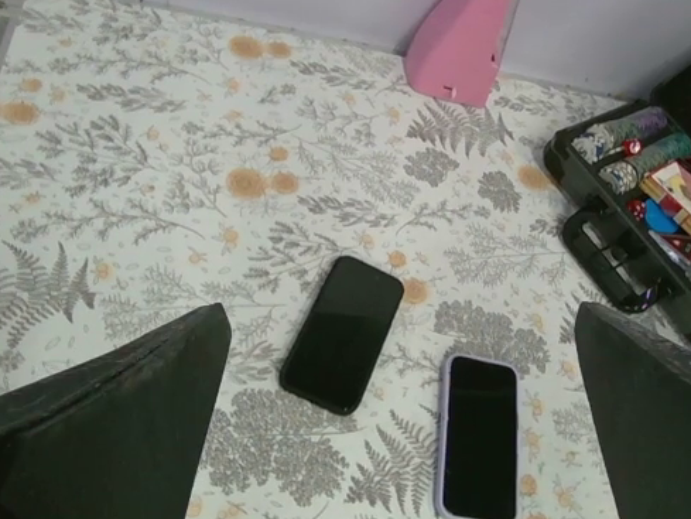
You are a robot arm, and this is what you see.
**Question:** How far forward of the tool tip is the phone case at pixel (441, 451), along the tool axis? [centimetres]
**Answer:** 11.9

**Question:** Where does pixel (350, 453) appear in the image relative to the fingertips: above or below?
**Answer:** below

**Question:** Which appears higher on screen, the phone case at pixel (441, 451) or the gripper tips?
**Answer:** the gripper tips

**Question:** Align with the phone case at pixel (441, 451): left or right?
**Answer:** right

